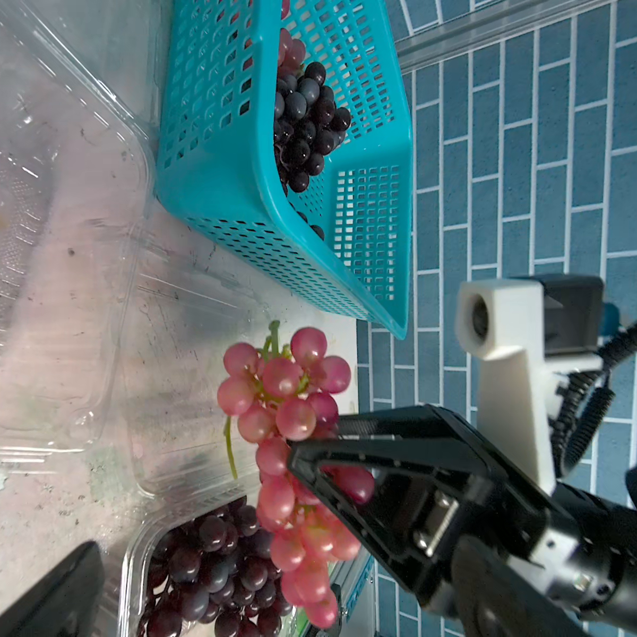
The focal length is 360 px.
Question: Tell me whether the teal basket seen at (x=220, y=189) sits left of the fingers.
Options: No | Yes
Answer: Yes

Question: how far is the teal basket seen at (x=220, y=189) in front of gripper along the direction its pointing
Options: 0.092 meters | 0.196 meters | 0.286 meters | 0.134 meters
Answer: 0.134 meters

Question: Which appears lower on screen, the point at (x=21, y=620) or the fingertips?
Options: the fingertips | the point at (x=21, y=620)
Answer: the point at (x=21, y=620)

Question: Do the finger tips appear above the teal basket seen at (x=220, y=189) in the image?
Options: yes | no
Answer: no

